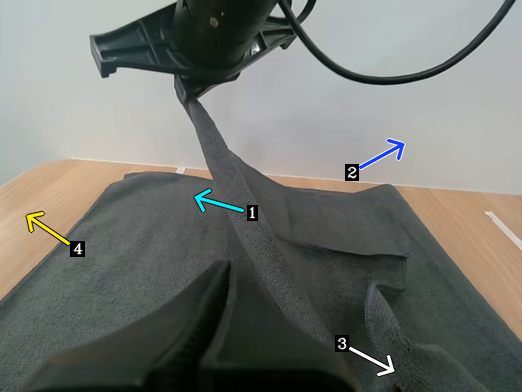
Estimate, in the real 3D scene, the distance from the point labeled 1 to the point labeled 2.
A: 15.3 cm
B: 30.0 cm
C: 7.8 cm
B
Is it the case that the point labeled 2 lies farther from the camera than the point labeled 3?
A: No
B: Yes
B
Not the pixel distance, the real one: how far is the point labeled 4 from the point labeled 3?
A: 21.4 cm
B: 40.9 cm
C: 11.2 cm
B
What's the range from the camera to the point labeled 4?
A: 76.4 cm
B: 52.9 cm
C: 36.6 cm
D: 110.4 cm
C
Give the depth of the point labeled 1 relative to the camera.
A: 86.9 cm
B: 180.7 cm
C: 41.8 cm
C
